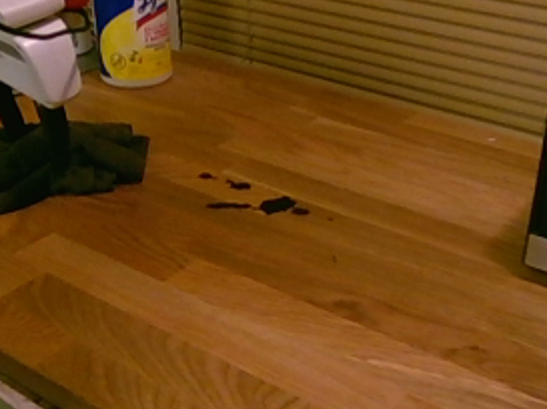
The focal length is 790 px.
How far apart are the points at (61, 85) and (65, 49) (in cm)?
3.3
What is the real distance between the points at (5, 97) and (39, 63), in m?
0.161
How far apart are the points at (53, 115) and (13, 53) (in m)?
0.071
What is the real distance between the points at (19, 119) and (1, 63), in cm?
11.2
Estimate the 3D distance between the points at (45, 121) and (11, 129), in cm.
10.9
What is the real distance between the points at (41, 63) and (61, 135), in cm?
10.8
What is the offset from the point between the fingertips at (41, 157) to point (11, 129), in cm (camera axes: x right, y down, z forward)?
-3.5, -3.1, 0.6
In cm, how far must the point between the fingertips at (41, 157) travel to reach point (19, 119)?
5.1
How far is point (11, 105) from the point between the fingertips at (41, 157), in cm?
6.4
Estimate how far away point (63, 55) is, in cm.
72.0
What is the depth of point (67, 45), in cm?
72.0
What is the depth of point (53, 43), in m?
0.711
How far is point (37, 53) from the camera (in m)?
0.703
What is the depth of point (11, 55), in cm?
74.0
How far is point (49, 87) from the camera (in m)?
0.720
